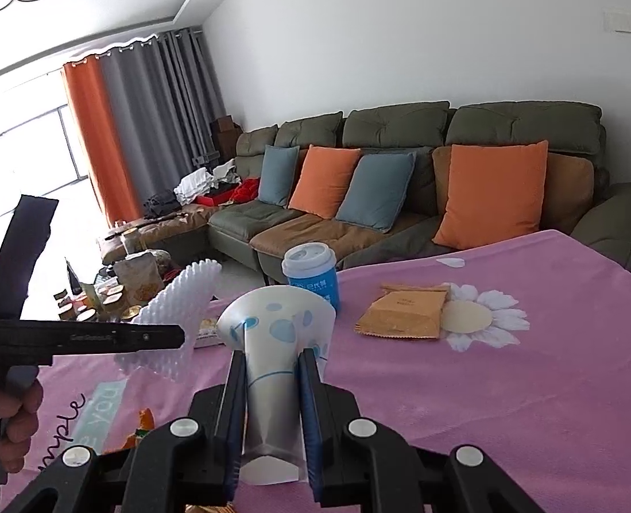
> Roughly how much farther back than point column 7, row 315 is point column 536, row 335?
0.152 metres
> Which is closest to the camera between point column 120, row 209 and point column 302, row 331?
Point column 302, row 331
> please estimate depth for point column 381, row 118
1.753 metres
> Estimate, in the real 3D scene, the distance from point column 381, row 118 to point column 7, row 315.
1.866 metres
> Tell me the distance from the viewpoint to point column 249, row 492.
0.201 metres
